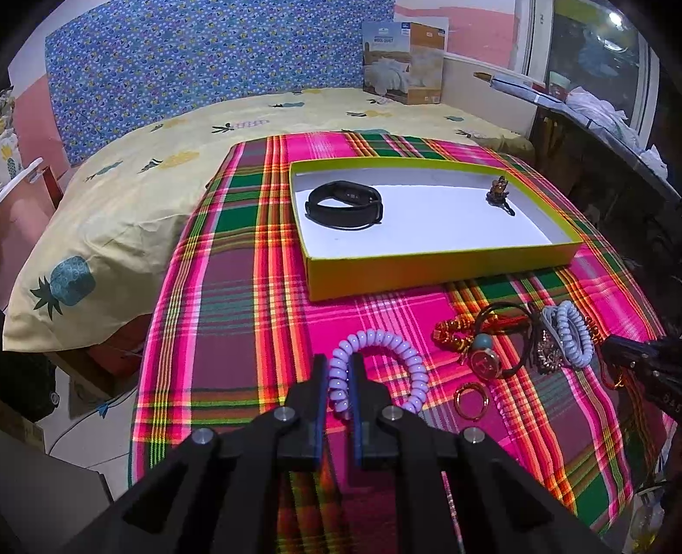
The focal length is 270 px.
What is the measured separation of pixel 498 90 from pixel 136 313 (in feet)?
5.71

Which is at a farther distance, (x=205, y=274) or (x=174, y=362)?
(x=205, y=274)

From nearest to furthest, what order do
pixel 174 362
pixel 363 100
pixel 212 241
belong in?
1. pixel 174 362
2. pixel 212 241
3. pixel 363 100

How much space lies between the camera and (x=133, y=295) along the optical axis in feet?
1.30

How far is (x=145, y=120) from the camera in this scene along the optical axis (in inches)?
33.37

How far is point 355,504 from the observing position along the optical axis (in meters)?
0.08

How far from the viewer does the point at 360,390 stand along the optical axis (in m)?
0.09

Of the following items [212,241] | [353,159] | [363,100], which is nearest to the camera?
[212,241]

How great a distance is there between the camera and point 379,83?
127.5cm

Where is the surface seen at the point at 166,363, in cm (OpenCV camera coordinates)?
(-10.1, 4.9, 12.4)

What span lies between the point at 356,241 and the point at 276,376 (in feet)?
0.38

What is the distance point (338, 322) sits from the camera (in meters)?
0.15

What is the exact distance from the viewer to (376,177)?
10.57 inches

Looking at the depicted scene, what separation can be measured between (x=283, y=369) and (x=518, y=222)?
0.29 metres

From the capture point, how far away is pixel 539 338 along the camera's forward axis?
5.53 inches

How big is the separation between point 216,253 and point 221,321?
0.07 meters

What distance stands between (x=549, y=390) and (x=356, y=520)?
13.9 centimetres

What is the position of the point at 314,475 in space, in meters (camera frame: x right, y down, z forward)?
(-0.012, 0.088, 0.094)

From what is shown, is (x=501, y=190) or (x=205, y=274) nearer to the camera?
(x=205, y=274)

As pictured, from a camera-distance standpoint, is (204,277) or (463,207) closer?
(204,277)

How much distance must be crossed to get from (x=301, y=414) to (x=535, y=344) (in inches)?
6.22

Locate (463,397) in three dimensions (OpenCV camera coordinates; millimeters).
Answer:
(67, 64, 123)

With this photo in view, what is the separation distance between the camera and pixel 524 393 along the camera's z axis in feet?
0.40
